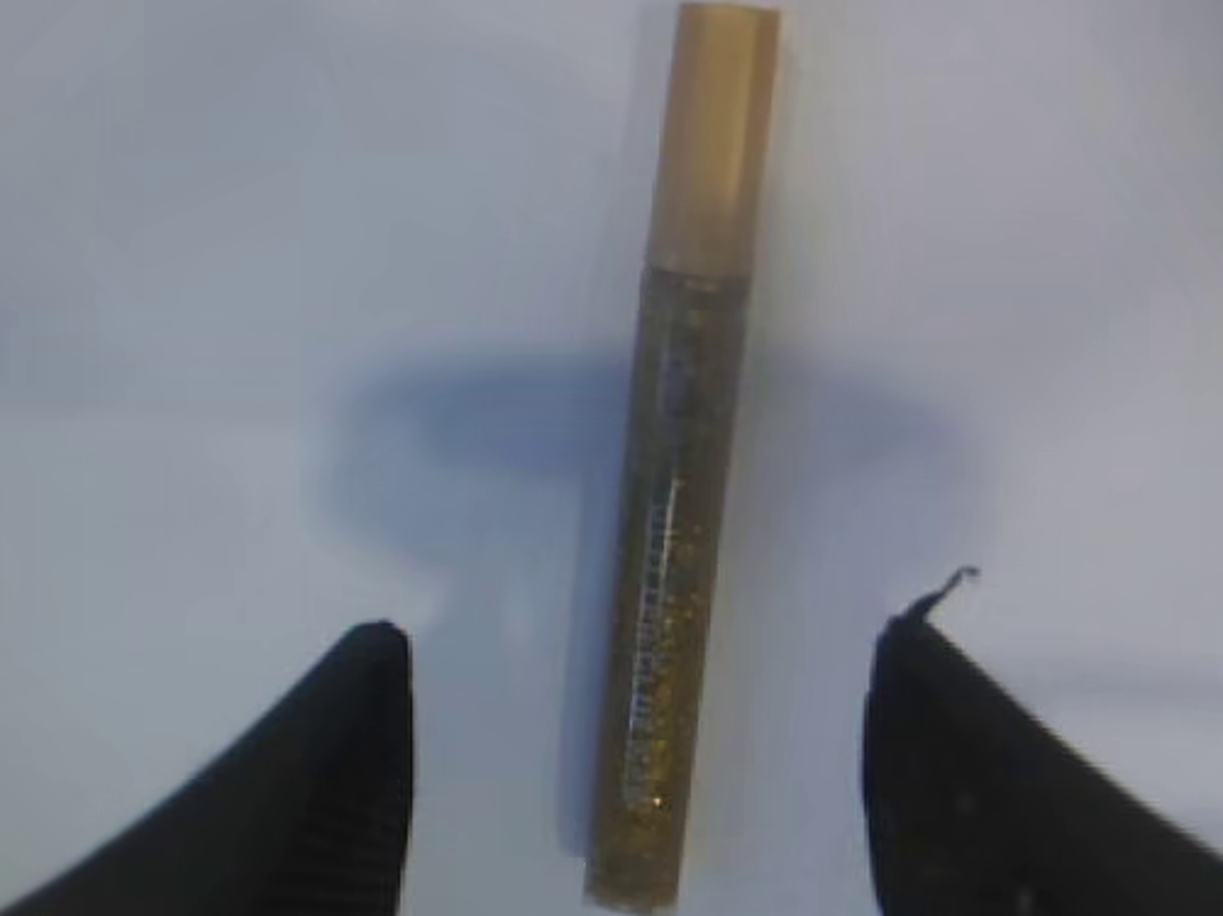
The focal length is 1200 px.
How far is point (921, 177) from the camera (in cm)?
15.1
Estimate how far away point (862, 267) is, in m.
0.155
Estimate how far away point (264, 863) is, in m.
0.077
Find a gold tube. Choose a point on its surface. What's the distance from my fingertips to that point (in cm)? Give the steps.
Where the fingertips would meet: at (636, 703), depth ≈ 12.0 cm
Gold tube: at (723, 54), depth ≈ 14.0 cm
Ahead = object depth − fingertip depth = 14.0 − 12.0 = 2.0 cm
Right of the fingertips ≈ 1.1 cm
Down from the fingertips ≈ -7.0 cm
Distance = √(ahead² + right² + down²) = √(2.0² + 1.1² + (-7.0)²) = 7.4 cm
